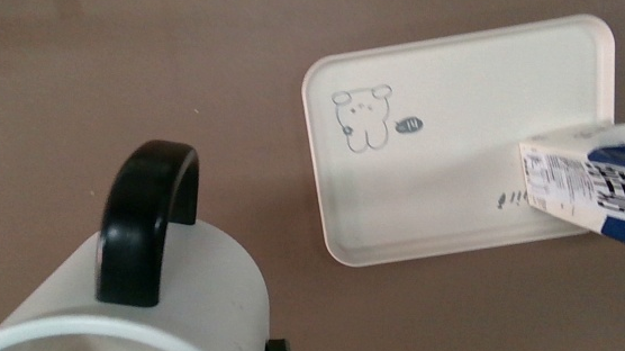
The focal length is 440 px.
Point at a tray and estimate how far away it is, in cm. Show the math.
Location: (417, 126)
Edges: (314, 166), (613, 119)
Size in the image = sqrt((613 - 314)**2 + (166 - 119)**2) = 303 px
Real size ~ 30.8 cm
Depth = focal length * real size / size in the image = 440 * 30.8 / 303 = 44.7 cm
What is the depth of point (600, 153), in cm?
33.8
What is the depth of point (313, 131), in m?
0.447
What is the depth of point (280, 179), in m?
0.461
